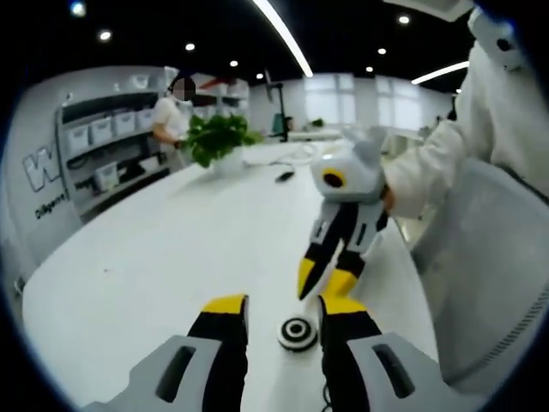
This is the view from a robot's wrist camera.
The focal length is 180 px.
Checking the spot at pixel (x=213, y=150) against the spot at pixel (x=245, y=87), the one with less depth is the spot at pixel (x=213, y=150).
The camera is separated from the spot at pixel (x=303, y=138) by 3306 mm.
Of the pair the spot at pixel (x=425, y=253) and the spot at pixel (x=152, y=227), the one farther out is the spot at pixel (x=152, y=227).
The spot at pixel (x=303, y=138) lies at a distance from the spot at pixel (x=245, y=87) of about 2369 mm.
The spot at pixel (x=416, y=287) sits 187 mm from the camera.
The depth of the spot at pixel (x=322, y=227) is 221 mm.
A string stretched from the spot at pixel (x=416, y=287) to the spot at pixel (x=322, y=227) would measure 169 mm.
